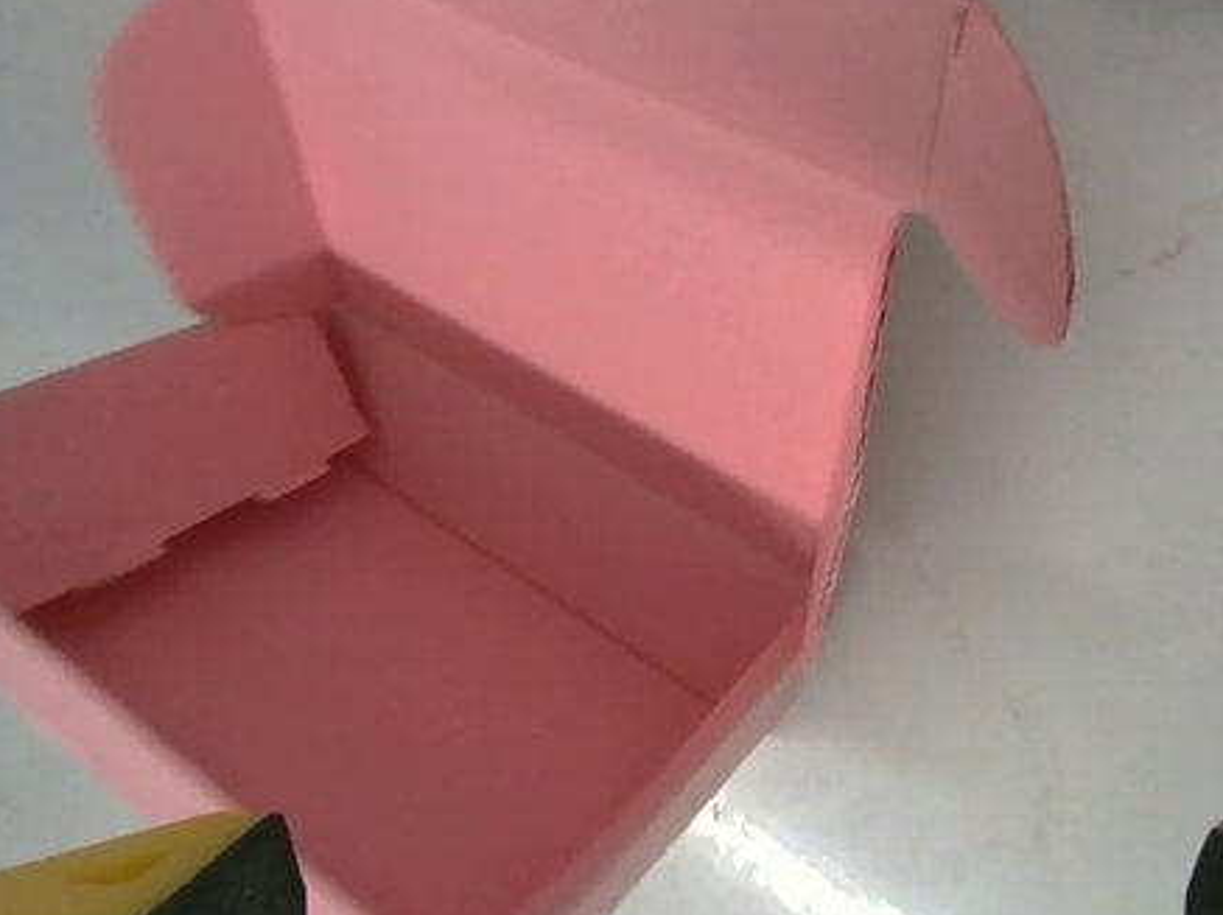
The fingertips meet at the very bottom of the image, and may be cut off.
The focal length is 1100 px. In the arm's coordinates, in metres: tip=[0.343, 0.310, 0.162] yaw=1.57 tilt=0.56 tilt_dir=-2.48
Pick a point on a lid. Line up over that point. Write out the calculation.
Lid: pixel (617, 116)
Going straight down, the gripper lands at: (992, 617)
Offset right in the picture ~ -0.051 m
Offset up in the picture ~ 0.090 m
Picture right, in the arm's axes = (cos(yaw), sin(yaw)) = (cos(1.57), sin(1.57)) = (0.001, 1.000)
Picture up, in the arm's axes = (-sin(yaw), cos(yaw)) = (-1.000, 0.001)
Move = offset right * picture right + offset up * picture up = -0.051 * (0.001, 1.000) + 0.090 * (-1.000, 0.001) = (-0.090, -0.051) m
New position = tip + move = (0.343, 0.310) + (-0.090, -0.051) = (0.253, 0.259) m
Length of the move = sqrt((-0.090)**2 + (-0.051)**2) = 0.103 m
Already lined up (within 0.02 m)? 0.103 >= 0.02, so no
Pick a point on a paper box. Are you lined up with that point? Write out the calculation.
Paper box: pixel (524, 155)
Going straight down, the gripper lands at: (992, 617)
Offset right in the picture ~ -0.076 m
Offset up in the picture ~ 0.088 m
Picture right, in the arm's axes = (cos(yaw), sin(yaw)) = (cos(1.57), sin(1.57)) = (0.001, 1.000)
Picture up, in the arm's axes = (-sin(yaw), cos(yaw)) = (-1.000, 0.001)
Move = offset right * picture right + offset up * picture up = -0.076 * (0.001, 1.000) + 0.088 * (-1.000, 0.001) = (-0.088, -0.076) m
New position = tip + move = (0.343, 0.310) + (-0.088, -0.076) = (0.255, 0.234) m
Length of the move = sqrt((-0.088)**2 + (-0.076)**2) = 0.116 m
Lined up (within 0.02 m)? 0.116 >= 0.02, so no
